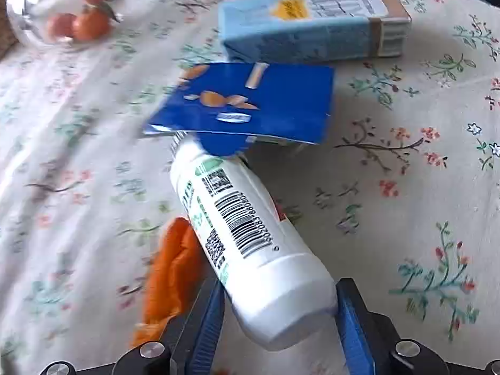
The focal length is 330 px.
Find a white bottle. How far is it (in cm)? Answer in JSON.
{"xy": [257, 240], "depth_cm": 11.2}
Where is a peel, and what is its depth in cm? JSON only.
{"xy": [172, 272], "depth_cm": 13.9}
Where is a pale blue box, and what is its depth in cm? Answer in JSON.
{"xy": [316, 24], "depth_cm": 17.0}
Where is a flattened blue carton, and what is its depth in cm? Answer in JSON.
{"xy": [246, 107], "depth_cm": 15.3}
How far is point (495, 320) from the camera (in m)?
0.126
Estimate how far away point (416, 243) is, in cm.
14.8
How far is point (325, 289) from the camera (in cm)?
10.3
